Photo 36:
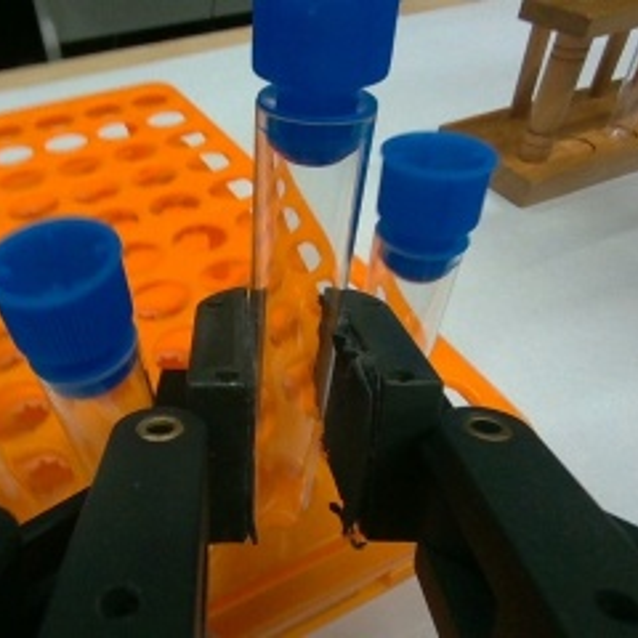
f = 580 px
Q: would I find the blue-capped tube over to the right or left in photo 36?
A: Right.
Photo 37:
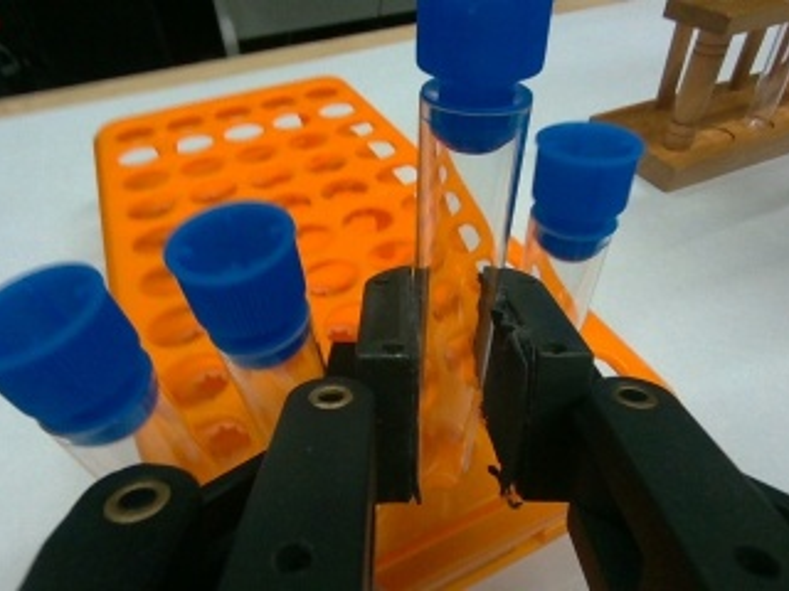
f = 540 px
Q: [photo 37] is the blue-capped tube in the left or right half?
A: Right.
